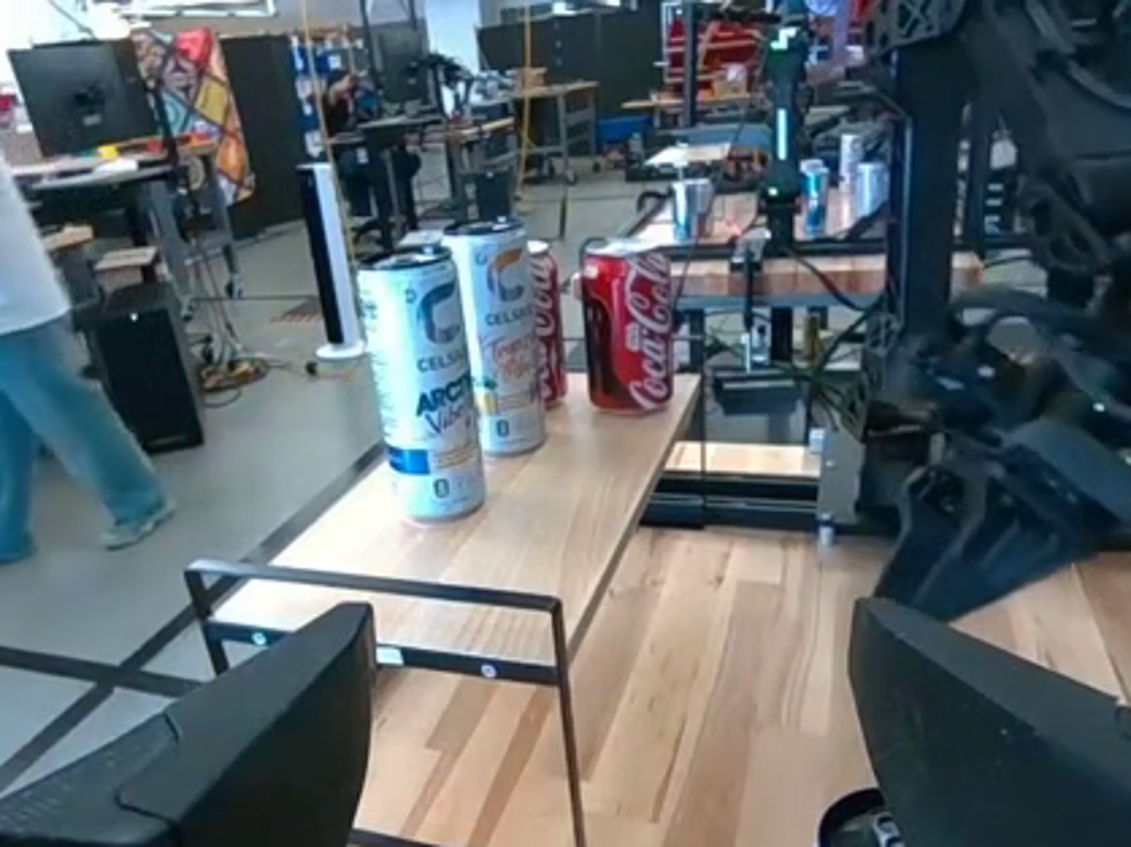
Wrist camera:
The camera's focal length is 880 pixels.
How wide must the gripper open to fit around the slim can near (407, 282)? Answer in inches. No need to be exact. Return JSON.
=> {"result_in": 2}
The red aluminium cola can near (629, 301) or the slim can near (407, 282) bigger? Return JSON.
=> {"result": "slim can"}
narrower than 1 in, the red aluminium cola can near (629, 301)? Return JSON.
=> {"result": false}
